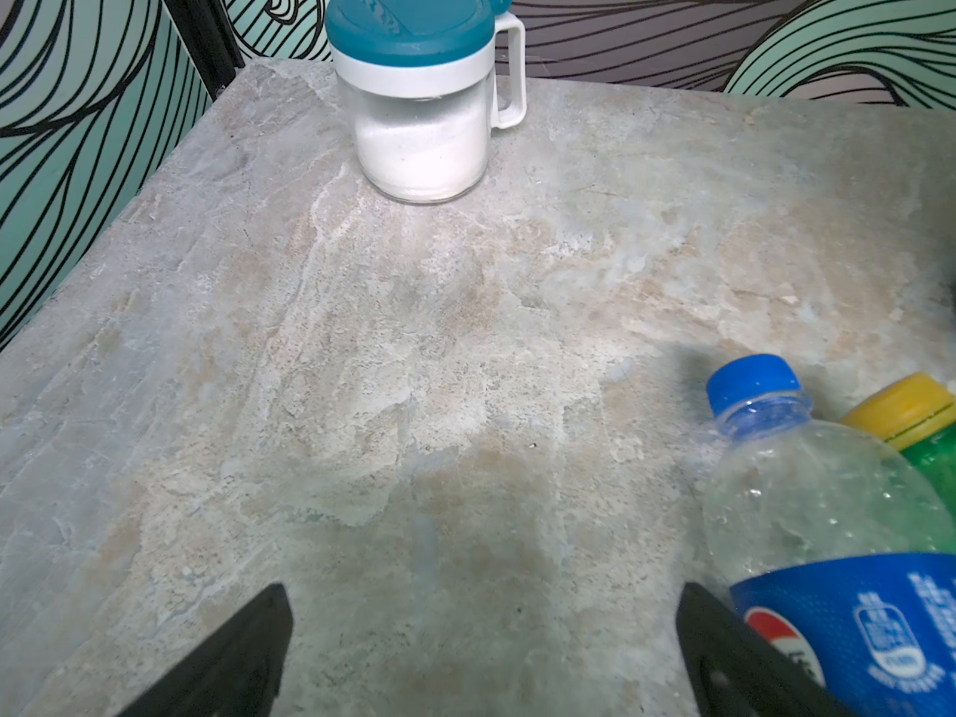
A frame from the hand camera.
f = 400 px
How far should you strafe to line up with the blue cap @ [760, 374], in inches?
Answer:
right 4.1 in
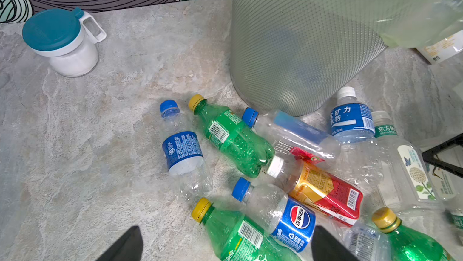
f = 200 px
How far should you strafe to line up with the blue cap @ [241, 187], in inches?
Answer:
right 1.0 in
